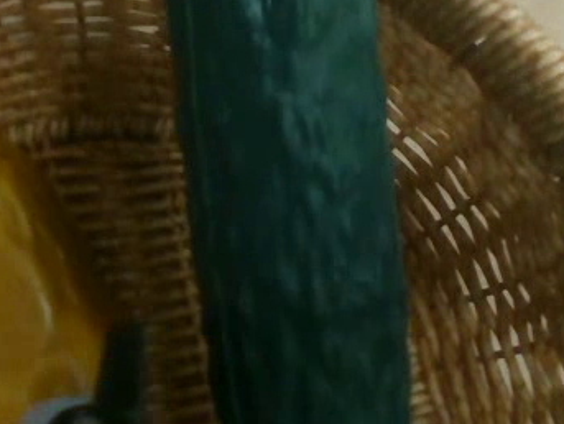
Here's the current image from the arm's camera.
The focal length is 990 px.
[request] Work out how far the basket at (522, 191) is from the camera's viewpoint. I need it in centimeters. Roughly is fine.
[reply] 22 cm
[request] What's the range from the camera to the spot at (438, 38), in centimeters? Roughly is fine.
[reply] 21 cm
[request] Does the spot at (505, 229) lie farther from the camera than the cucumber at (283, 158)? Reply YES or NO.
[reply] YES
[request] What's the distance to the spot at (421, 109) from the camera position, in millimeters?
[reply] 232 mm
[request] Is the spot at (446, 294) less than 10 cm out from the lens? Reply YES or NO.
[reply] NO
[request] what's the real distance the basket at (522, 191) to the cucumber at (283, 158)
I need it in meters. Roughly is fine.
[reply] 0.07 m
